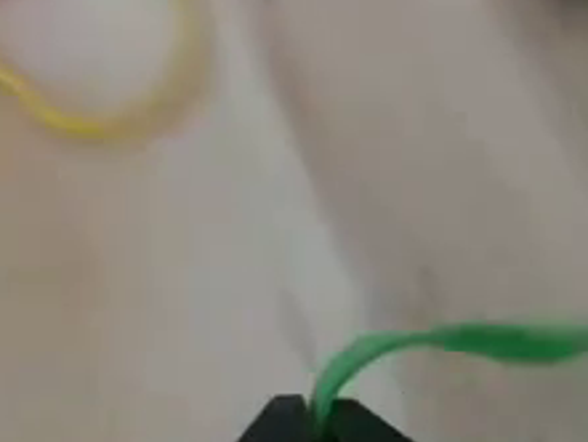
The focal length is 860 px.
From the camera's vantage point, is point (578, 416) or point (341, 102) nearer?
point (578, 416)

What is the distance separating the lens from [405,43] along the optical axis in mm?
166

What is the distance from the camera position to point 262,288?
0.492 feet

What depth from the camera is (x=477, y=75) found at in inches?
6.40

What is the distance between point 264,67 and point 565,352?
7.5 cm

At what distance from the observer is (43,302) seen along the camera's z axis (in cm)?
15.2

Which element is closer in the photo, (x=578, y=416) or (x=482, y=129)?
(x=578, y=416)

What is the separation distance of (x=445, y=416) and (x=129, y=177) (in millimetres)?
71

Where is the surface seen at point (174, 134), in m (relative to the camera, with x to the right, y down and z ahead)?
(-0.023, -0.016, 0.163)

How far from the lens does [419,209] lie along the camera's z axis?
154mm

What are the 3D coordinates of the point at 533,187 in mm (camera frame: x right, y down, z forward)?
(41, -6, 153)

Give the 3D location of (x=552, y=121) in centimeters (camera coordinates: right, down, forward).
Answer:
(4.6, -1.8, 15.8)

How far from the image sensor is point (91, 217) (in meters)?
0.158

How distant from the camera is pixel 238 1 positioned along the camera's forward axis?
173 mm

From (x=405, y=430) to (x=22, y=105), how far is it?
9.5 centimetres

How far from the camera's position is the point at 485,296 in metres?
0.147

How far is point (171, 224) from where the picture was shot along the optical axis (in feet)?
0.512

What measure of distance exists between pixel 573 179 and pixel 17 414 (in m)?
0.105

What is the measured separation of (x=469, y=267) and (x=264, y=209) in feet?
0.122

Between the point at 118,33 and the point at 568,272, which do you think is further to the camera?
the point at 118,33

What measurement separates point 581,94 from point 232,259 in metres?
0.069
